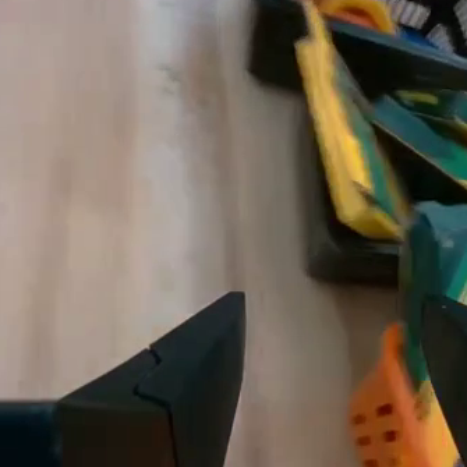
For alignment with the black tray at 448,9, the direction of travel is right.
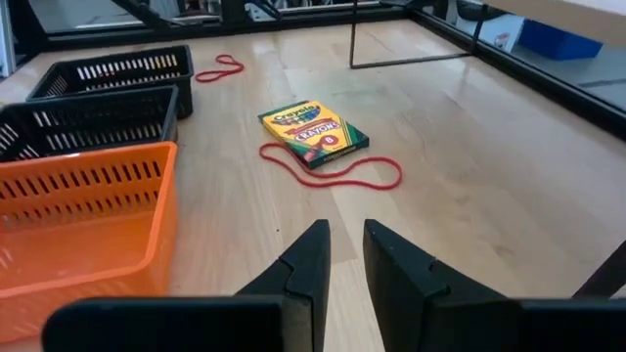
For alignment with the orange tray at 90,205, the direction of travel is left.
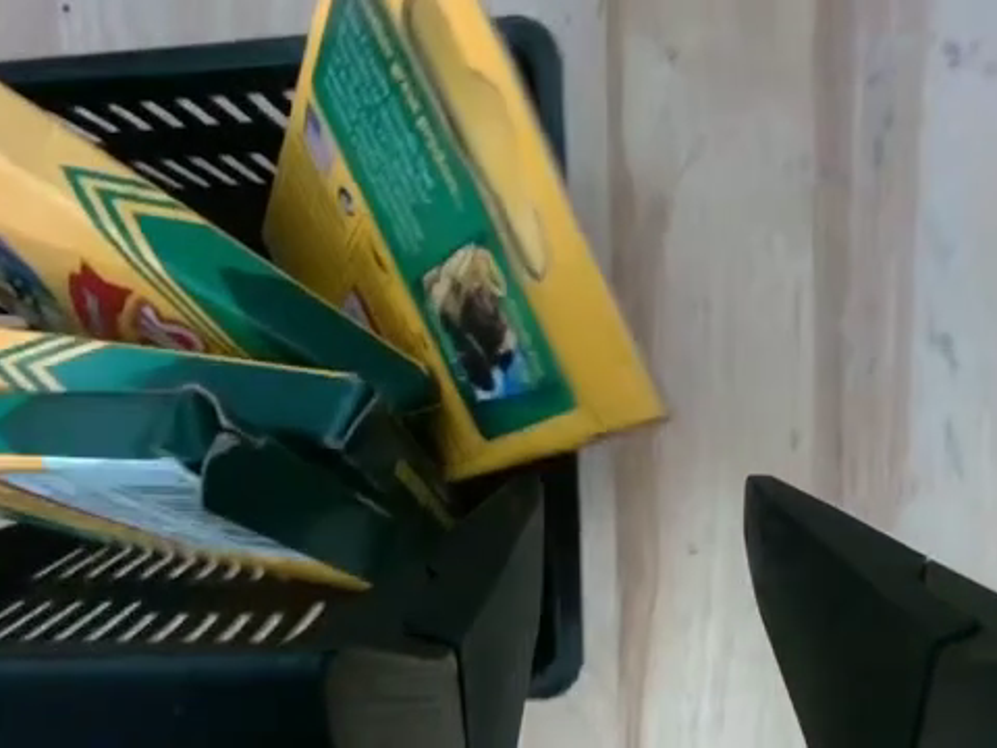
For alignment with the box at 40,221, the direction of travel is left.
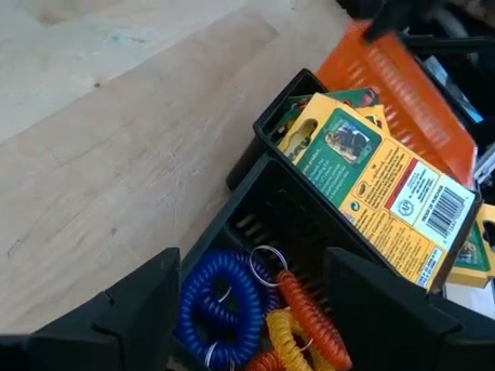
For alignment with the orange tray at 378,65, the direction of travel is right.
